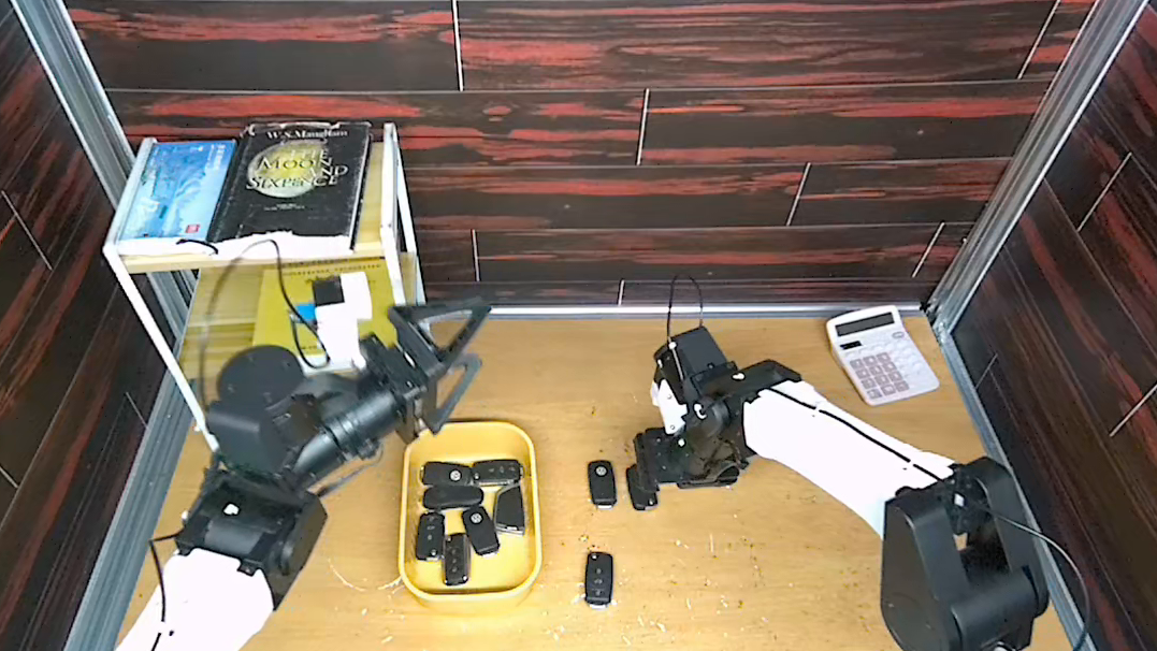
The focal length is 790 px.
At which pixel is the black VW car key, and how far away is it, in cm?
(482, 539), 97.5 cm
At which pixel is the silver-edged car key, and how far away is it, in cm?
(456, 554), 95.4 cm
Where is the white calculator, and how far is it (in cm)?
(879, 348), 115.5 cm
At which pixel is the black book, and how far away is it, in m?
(285, 179), 0.879 m
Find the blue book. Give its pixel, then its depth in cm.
(179, 193), 87.1 cm
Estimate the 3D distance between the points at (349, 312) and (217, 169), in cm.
37.5
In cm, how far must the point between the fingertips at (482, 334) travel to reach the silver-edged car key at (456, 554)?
37.9
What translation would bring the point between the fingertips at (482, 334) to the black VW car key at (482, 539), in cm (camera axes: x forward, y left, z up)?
30.5, 1.8, -23.1
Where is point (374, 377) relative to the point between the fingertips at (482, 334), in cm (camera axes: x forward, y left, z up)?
-5.6, 8.1, -3.8
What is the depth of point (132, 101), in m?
0.982
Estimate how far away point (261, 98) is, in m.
0.964
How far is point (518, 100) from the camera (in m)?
0.968
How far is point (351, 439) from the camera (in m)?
0.599
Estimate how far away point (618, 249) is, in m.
1.166
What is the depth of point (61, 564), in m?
0.939
